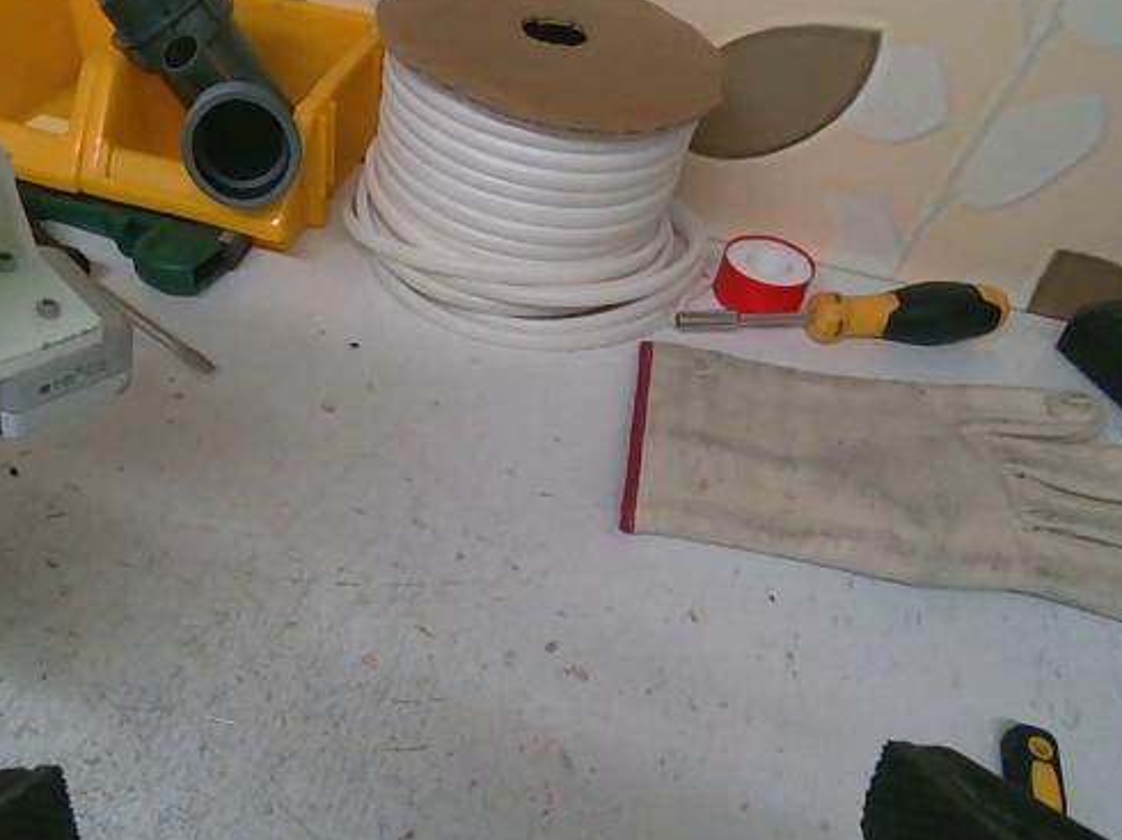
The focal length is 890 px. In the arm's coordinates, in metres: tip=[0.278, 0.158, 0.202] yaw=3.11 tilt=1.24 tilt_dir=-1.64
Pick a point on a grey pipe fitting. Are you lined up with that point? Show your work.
Grey pipe fitting: pixel (214, 97)
Spot straight below the gripper: below the image
Offset right in the image ≈ -0.109 m
Offset up in the image ≈ 0.379 m
Image right, in the arm's axes = (cos(yaw), sin(yaw)) = (cos(3.11), sin(3.11)) = (-1.000, 0.032)
Image up, in the arm's axes = (-sin(yaw), cos(yaw)) = (-0.032, -1.000)
Move = offset right × image right + offset up × image up = -0.109 × (-1.000, 0.032) + 0.379 × (-0.032, -1.000) = (0.097, -0.382) m
Goal = tip + move = (0.278, 0.158) + (0.097, -0.382) = (0.375, -0.224) m
Distance to move = √(0.097² + (-0.382)²) = 0.394 m
Lined up (within 0.02 m)? 0.394 ≥ 0.02, so no
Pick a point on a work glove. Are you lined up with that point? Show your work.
Work glove: pixel (889, 474)
Spot straight below the gripper: below the image
Offset right in the image ≈ 0.202 m
Offset up in the image ≈ 0.231 m
Image right, in the arm's axes = (cos(yaw), sin(yaw)) = (cos(3.11), sin(3.11)) = (-1.000, 0.032)
Image up, in the arm's axes = (-sin(yaw), cos(yaw)) = (-0.032, -1.000)
Move = offset right × image right + offset up × image up = 0.202 × (-1.000, 0.032) + 0.231 × (-0.032, -1.000) = (-0.209, -0.225) m
Goal = tip + move = (0.278, 0.158) + (-0.209, -0.225) = (0.069, -0.067) m
Distance to move = √((-0.209)² + (-0.225)²) = 0.307 m
Lined up (within 0.02 m)? 0.307 ≥ 0.02, so no
